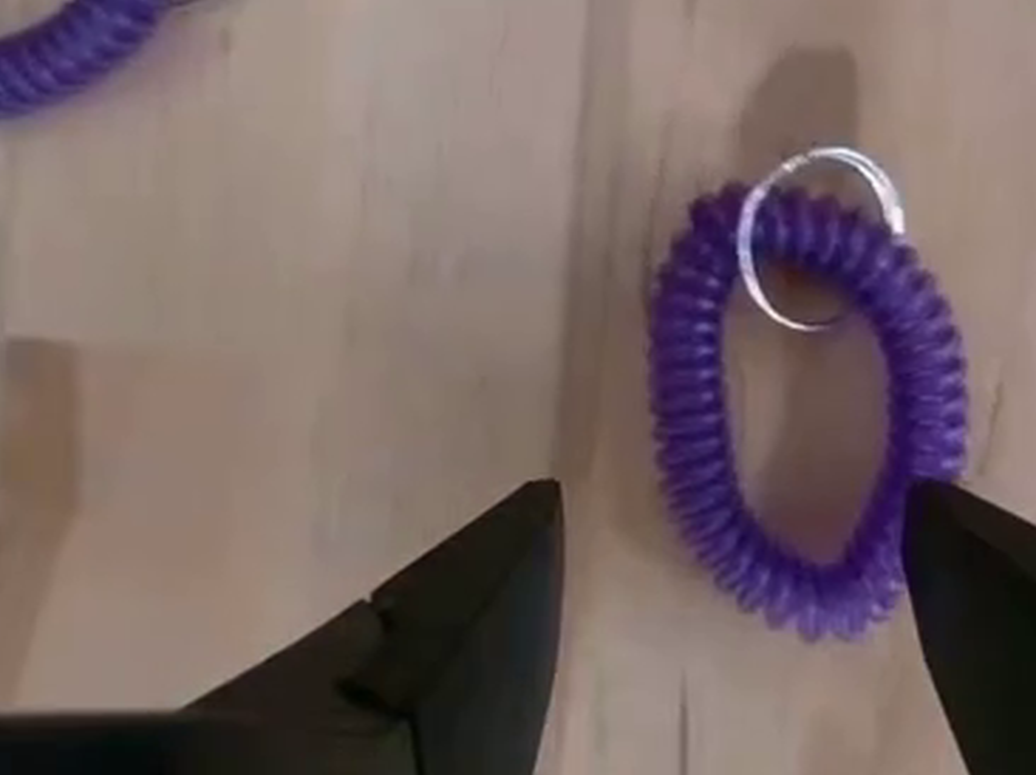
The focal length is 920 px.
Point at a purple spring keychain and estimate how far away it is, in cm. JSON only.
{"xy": [768, 224], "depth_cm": 12.2}
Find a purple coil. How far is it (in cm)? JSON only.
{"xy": [12, 74], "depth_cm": 12.7}
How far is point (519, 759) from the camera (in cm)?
8.5
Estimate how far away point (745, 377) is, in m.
0.129
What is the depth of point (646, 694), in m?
0.130
